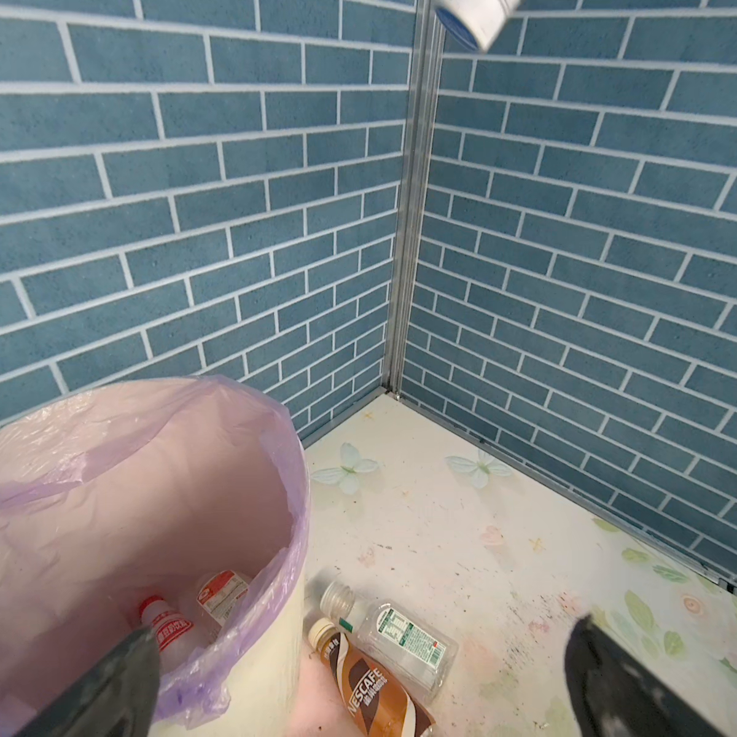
The gap from the gripper tips to the red-capped bottle @ [169, 628] is around 420 mm.
